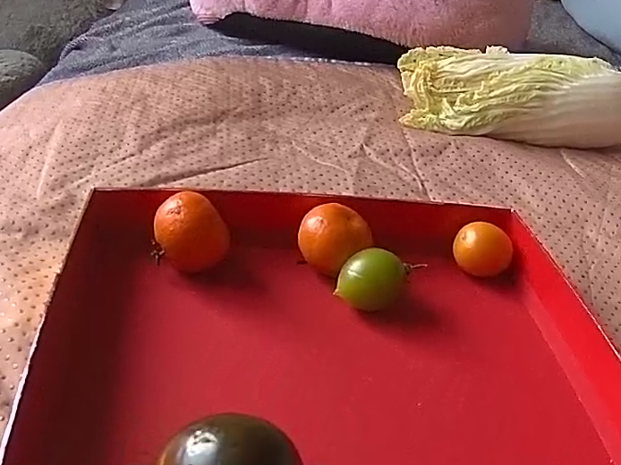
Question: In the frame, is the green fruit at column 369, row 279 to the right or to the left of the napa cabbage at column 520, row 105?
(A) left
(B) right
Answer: (A)

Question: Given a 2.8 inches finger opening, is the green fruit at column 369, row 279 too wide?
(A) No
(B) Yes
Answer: (A)

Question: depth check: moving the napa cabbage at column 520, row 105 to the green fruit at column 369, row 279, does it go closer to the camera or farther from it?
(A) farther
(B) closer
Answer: (B)

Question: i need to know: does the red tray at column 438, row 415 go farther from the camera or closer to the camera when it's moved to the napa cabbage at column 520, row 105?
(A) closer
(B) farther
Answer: (B)

